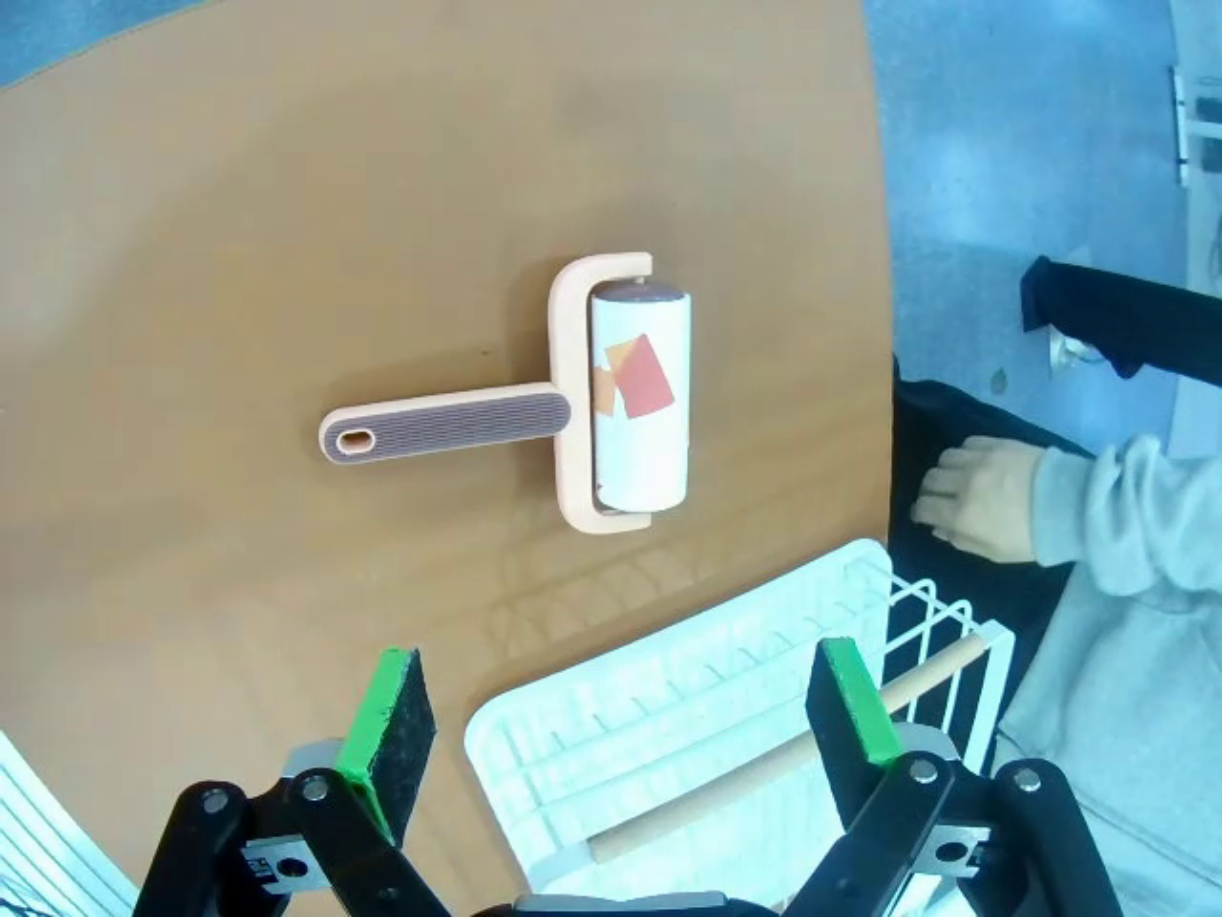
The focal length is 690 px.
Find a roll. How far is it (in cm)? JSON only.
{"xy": [638, 319], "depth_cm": 28.4}
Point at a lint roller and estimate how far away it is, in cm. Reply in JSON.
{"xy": [613, 402], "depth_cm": 30.2}
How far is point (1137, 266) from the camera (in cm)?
179.6
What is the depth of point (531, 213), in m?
0.298
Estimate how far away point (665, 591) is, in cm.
40.6
